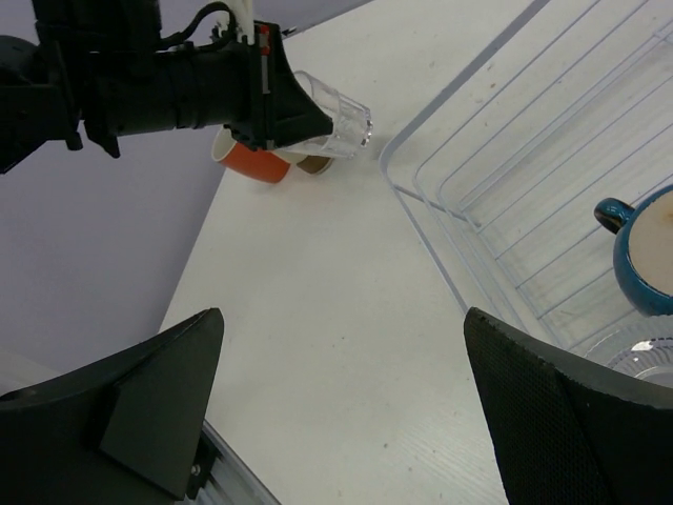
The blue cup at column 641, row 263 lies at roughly 21.0 cm from the camera.
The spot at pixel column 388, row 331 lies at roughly 41.5 cm from the camera.
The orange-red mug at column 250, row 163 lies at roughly 61.7 cm from the camera.
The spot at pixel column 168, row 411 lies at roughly 10.4 cm from the camera.
